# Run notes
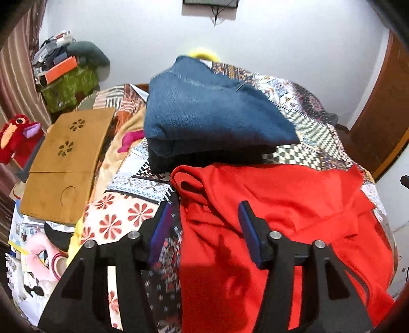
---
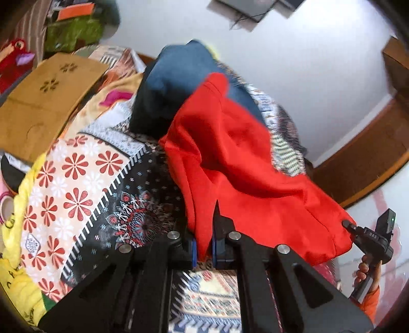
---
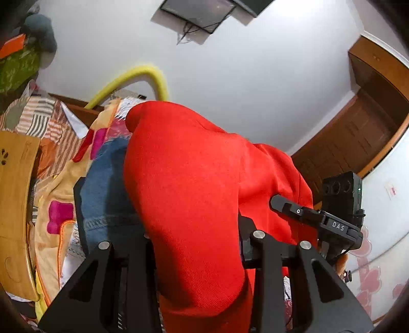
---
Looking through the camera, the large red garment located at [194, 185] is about 8.3 cm away.
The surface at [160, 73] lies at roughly 96.3 cm from the camera.
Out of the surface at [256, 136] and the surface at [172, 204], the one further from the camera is the surface at [256, 136].
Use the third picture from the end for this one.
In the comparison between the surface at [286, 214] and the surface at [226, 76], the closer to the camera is the surface at [286, 214].
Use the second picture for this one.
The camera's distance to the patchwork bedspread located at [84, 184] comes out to 15.9 cm.
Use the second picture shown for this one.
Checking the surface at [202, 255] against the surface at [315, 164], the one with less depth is the surface at [202, 255].
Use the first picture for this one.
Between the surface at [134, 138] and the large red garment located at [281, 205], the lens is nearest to the large red garment located at [281, 205].
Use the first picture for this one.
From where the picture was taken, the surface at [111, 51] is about 90.5 cm away.
